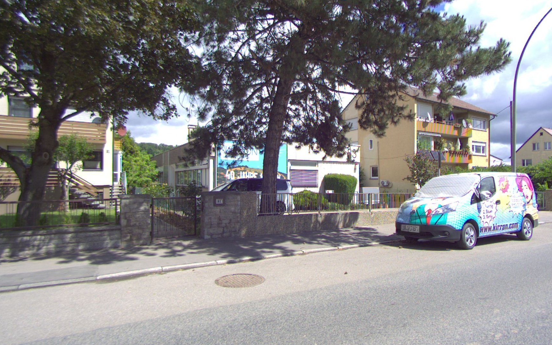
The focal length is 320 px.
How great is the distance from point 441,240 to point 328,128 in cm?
622

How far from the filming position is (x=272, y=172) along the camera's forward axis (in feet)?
33.3

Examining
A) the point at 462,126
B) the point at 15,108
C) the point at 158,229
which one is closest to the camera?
the point at 158,229

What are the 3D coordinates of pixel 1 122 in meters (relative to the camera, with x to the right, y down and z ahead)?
(-14.35, -2.54, 16.84)

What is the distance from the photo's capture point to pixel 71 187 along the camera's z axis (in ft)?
59.1

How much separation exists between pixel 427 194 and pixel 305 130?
5755mm

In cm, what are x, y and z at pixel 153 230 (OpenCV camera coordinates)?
(-351, 161, 912)

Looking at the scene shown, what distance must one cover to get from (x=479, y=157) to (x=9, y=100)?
4231 cm

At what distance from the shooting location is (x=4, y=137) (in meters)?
17.3

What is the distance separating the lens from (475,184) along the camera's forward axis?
309 inches

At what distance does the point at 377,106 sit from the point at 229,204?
20.3 ft

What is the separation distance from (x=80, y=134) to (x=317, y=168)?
15208 mm

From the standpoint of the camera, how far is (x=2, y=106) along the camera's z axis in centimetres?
1718

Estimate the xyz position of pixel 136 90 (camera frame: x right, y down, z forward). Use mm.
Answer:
(-3659, -2069, 8407)

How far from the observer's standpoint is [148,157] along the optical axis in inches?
1325

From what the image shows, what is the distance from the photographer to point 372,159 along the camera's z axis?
3347 cm

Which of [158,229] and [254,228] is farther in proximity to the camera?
[158,229]

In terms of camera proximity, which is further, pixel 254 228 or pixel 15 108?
pixel 15 108

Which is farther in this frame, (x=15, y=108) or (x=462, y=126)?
(x=462, y=126)

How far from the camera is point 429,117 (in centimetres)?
3125

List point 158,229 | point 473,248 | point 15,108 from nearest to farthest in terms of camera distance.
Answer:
point 473,248 → point 158,229 → point 15,108

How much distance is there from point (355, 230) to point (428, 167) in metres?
21.1

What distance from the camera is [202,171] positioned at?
68.4 feet
